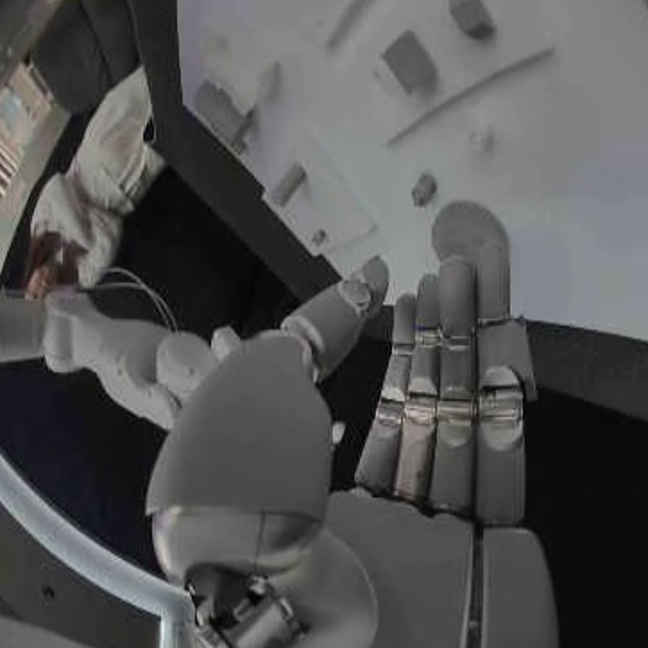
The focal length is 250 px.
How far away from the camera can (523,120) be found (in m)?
0.08

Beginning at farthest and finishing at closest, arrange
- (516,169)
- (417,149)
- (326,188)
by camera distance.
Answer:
(326,188) > (417,149) > (516,169)

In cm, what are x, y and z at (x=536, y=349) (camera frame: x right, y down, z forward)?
(21.8, 1.6, 19.2)

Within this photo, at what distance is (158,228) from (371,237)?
3.429 feet

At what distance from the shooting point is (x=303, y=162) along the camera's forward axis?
231 mm

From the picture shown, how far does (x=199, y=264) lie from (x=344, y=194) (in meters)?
0.97

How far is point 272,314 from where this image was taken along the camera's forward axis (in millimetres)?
1264

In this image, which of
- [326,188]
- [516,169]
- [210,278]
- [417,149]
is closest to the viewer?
[516,169]

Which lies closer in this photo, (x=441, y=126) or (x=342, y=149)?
(x=441, y=126)

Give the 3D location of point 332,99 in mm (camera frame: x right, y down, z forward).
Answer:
(3, -133, 154)

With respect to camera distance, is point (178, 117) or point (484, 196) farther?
point (178, 117)

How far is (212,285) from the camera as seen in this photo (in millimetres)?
1044

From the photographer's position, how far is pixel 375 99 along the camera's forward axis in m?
0.13

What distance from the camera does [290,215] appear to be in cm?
33.3

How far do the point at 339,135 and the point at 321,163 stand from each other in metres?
0.04

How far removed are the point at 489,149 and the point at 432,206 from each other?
0.217ft

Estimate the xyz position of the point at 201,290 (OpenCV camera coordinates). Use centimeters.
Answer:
(-54.5, -12.6, 101.9)

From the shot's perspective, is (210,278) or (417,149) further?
(210,278)

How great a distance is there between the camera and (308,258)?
0.45 m

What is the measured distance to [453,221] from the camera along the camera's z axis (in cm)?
15.6

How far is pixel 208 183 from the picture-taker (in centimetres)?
45.9

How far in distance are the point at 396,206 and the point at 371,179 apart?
29mm

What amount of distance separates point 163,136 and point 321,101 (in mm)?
440
